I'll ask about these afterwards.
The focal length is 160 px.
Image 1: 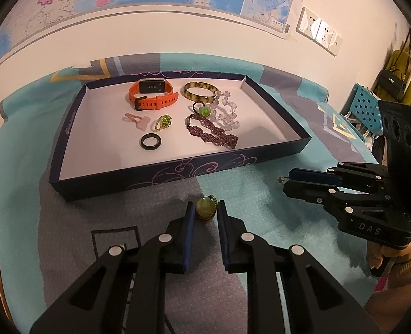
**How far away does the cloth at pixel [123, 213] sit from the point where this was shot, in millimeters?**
118 millimetres

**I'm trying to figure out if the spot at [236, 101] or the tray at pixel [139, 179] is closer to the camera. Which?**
The tray at pixel [139, 179]

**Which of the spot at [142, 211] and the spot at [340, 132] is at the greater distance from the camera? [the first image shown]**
The spot at [340, 132]

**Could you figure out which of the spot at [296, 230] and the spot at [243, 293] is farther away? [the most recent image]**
The spot at [296, 230]

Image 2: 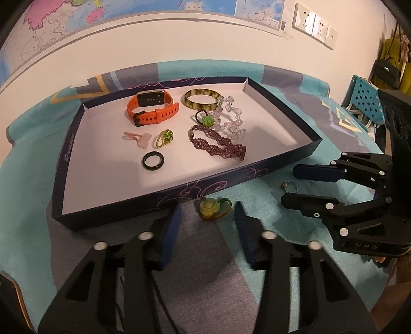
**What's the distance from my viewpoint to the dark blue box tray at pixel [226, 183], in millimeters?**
133 millimetres

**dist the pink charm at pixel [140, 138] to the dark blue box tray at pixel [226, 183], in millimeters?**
109 millimetres

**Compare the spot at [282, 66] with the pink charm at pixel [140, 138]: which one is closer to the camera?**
The pink charm at pixel [140, 138]

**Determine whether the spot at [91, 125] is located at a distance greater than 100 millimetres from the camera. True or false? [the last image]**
True

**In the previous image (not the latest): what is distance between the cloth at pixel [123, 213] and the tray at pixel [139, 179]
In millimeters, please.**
33 millimetres

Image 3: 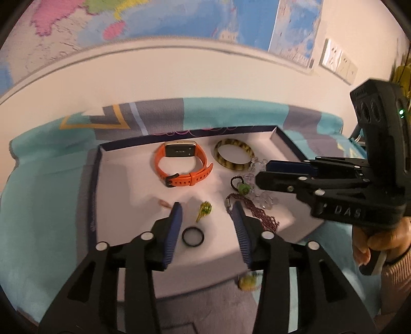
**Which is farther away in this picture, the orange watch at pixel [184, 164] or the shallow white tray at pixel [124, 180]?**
The orange watch

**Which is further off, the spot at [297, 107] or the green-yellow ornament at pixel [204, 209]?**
The spot at [297, 107]

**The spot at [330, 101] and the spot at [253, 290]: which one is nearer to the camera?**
The spot at [253, 290]

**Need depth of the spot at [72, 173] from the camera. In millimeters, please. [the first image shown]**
117 millimetres

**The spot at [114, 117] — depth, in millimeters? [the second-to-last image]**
191 millimetres

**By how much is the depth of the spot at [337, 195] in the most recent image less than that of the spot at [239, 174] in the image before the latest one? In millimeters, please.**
52 millimetres

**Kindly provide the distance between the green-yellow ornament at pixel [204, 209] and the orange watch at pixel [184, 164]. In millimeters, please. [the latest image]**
71 millimetres

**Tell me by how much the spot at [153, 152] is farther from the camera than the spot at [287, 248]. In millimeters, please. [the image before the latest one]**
92 millimetres

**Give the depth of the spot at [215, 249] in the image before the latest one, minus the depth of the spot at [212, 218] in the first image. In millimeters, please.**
-23 millimetres

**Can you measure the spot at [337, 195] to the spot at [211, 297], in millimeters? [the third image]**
134 millimetres

